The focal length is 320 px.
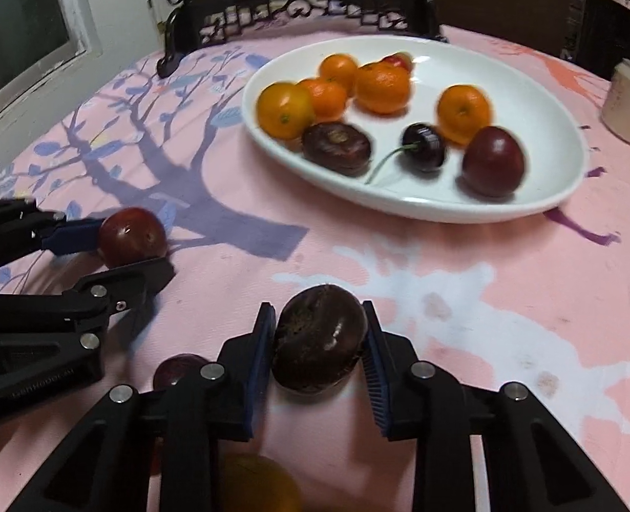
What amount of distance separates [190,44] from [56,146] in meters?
0.25

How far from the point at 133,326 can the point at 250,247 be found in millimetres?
74

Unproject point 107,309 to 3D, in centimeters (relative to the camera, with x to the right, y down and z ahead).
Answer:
(-8.1, 2.2, 10.3)

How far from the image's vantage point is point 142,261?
0.13m

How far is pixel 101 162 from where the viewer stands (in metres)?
0.23

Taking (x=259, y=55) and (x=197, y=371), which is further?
(x=259, y=55)

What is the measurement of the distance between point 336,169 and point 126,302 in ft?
0.41

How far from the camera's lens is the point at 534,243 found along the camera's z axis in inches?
5.79

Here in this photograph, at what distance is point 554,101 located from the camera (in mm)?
182

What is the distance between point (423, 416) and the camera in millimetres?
66

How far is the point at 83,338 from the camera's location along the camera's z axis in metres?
0.08

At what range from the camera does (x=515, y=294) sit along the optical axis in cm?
13.1

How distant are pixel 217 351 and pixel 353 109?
0.19m

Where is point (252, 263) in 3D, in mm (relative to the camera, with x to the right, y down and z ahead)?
(-31, 4, 155)

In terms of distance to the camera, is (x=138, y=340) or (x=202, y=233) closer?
(x=138, y=340)

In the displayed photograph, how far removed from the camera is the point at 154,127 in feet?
0.82

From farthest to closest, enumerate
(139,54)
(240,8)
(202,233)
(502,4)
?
(139,54) > (502,4) > (240,8) > (202,233)

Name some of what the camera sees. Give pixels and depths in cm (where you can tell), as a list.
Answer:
- dark plum [318, 338]: 9.3 cm
- plate [549, 184]
